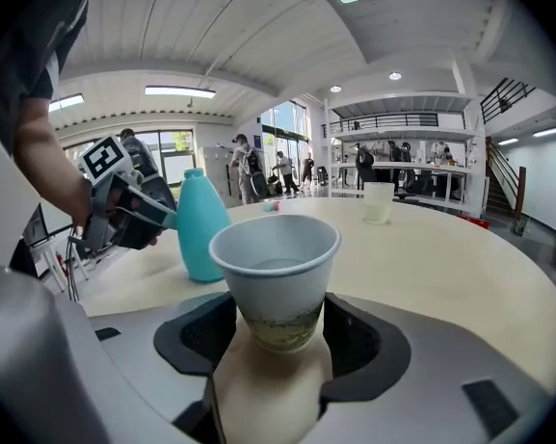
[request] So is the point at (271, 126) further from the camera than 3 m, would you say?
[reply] yes
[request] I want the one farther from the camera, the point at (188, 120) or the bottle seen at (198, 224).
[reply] the point at (188, 120)
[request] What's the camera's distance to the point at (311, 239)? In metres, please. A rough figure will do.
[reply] about 0.1 m
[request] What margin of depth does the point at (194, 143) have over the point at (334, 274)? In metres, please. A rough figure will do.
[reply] about 3.3 m
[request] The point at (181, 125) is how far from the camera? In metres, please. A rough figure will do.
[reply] about 3.1 m
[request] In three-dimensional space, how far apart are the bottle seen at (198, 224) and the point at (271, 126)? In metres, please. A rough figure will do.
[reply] about 6.1 m
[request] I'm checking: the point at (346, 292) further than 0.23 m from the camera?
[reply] no
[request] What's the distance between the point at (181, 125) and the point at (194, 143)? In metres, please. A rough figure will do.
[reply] about 0.6 m
